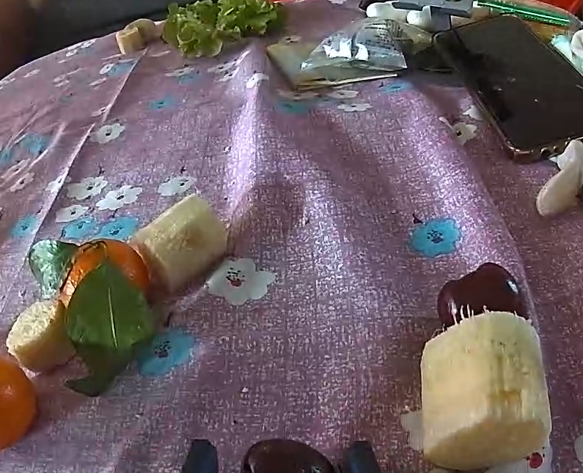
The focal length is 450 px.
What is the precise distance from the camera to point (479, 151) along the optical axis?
227 millimetres

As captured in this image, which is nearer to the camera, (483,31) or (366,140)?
(366,140)

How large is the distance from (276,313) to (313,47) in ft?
0.949

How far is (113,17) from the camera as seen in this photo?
4.464ft

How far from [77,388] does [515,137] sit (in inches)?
9.74

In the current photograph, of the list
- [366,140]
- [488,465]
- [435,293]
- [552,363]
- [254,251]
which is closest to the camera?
[488,465]

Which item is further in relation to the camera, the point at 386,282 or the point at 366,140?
the point at 366,140

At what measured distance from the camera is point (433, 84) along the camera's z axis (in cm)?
29.8

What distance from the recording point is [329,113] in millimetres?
273

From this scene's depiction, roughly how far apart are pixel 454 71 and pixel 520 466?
272 millimetres

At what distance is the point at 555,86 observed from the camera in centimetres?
23.8

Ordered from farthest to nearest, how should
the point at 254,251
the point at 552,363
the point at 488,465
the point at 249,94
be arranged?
the point at 249,94, the point at 254,251, the point at 552,363, the point at 488,465

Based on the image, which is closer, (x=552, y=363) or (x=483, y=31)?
(x=552, y=363)

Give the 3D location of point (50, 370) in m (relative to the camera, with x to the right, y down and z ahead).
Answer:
(-0.097, 0.050, 0.156)

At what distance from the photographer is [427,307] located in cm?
15.5

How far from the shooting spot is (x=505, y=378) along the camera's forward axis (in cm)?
9.5

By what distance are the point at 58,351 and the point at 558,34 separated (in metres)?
0.391

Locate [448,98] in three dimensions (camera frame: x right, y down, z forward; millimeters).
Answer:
(102, -95, 277)

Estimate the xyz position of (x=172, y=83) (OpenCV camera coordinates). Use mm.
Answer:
(-103, -141, 379)

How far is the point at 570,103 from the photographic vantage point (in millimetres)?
224

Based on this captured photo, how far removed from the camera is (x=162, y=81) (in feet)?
1.272

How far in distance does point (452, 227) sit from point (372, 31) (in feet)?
0.606

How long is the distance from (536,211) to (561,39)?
0.173m
